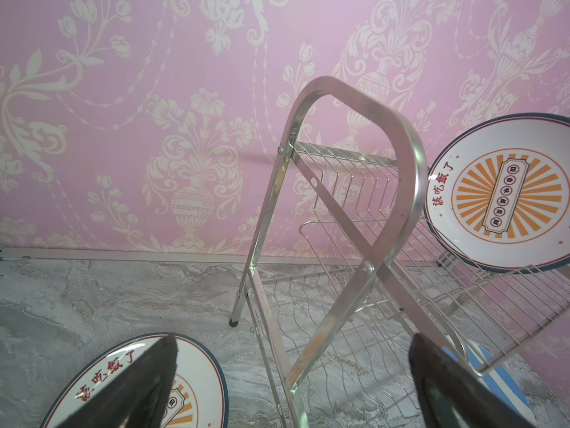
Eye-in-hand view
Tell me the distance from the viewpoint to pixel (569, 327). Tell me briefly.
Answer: Measured from the camera, pixel (569, 327) is 593 millimeters away.
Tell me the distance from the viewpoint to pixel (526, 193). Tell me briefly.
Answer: Measured from the camera, pixel (526, 193) is 302 millimeters away.
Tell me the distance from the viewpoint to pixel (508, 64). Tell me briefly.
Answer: Measured from the camera, pixel (508, 64) is 469 millimeters away.
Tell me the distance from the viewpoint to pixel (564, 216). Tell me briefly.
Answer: Measured from the camera, pixel (564, 216) is 273 millimeters away.
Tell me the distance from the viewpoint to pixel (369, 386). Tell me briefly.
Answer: Measured from the camera, pixel (369, 386) is 440 millimeters away.
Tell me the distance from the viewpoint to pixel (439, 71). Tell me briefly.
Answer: Measured from the camera, pixel (439, 71) is 444 millimeters away.
